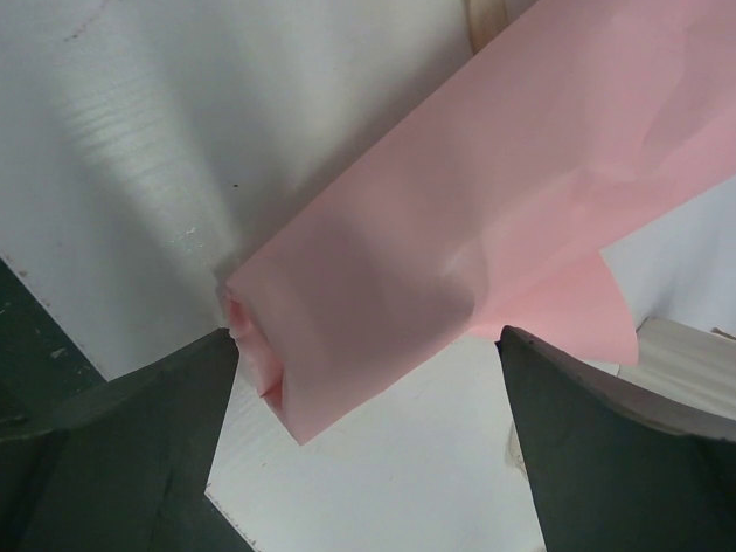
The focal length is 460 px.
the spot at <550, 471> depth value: 10.7 centimeters
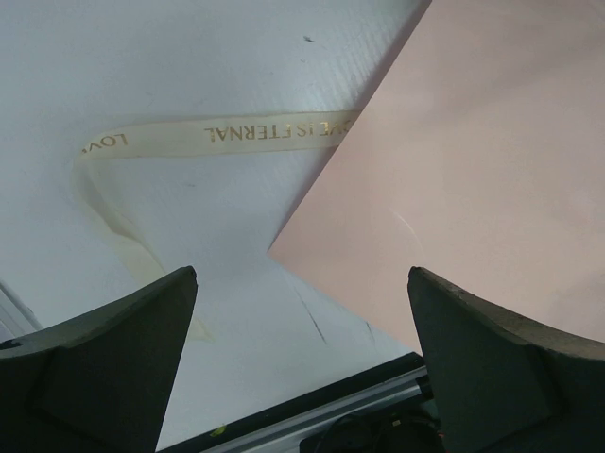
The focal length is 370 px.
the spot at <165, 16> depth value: 22.6 centimeters
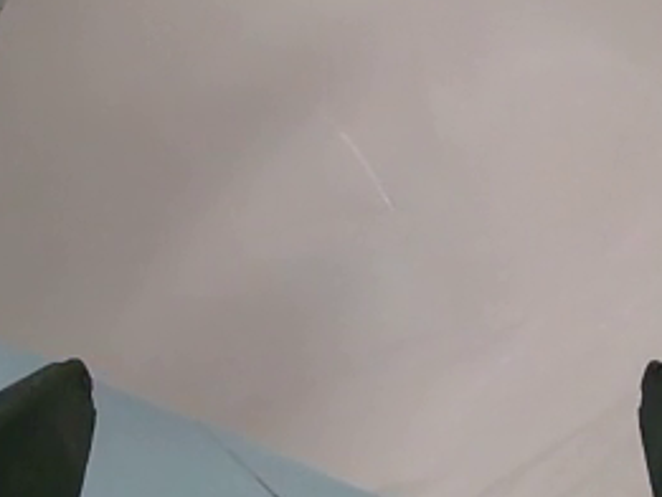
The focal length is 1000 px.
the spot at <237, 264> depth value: 27.0 centimeters
